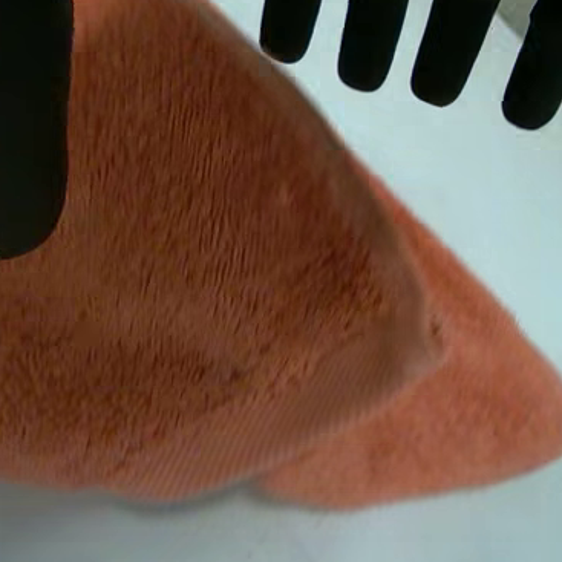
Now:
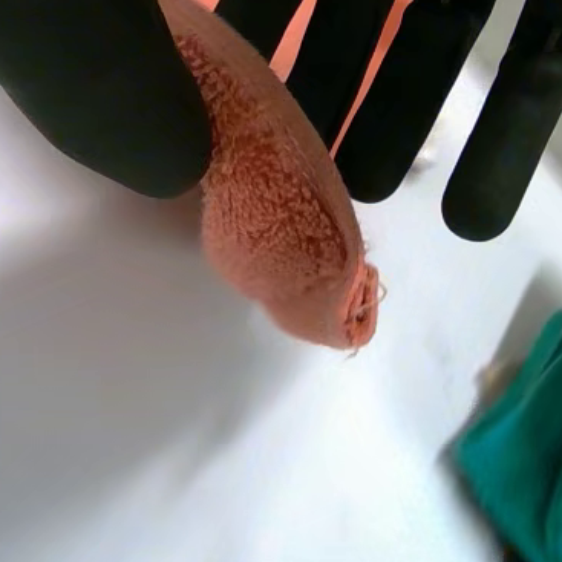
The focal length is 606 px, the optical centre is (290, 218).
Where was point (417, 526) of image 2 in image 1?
out of view
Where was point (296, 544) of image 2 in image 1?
out of view
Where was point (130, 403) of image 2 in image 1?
out of view
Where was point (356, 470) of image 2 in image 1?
out of view
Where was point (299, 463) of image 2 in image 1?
out of view
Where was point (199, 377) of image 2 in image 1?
out of view
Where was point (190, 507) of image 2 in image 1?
out of view
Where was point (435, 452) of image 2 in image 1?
out of view
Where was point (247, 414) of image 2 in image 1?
out of view
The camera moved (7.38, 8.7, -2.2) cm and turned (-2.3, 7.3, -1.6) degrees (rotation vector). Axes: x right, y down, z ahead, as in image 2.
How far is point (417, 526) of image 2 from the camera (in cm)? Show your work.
Same point in image 1: out of view, so can't triangulate
Estimated depth ~ 26.4 cm
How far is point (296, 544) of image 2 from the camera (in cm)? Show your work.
Same point in image 1: out of view, so can't triangulate
Estimated depth ~ 22.9 cm
